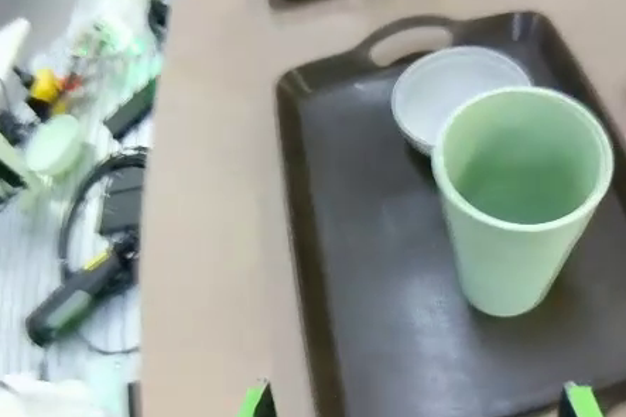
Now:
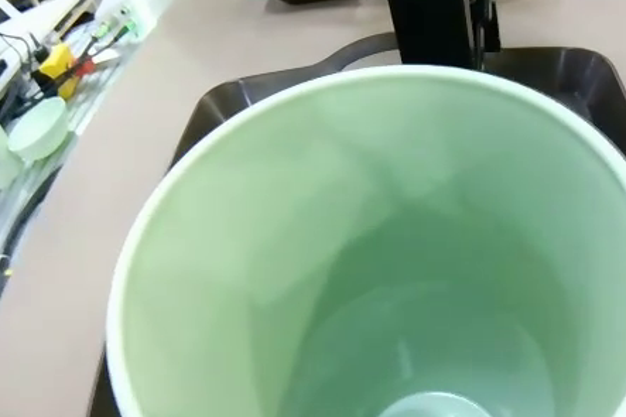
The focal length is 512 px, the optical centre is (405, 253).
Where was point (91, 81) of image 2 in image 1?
[77, 97]
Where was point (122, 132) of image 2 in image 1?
[195, 122]
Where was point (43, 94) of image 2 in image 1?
[38, 117]
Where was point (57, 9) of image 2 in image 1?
[11, 39]
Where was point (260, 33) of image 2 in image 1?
[278, 27]
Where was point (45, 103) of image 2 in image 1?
[57, 122]
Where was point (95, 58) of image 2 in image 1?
[81, 75]
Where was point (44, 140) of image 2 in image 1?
[65, 155]
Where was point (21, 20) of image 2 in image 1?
out of view
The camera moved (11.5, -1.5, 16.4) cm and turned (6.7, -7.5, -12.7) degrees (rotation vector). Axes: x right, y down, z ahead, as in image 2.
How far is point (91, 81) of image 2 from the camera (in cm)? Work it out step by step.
Same point in image 1: (77, 97)
Lens distortion: too large to triangulate
Depth by eye ≈ 74.4 cm
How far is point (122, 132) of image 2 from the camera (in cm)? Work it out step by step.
Same point in image 1: (195, 122)
Lens distortion: too large to triangulate
Depth by eye ≈ 38.6 cm
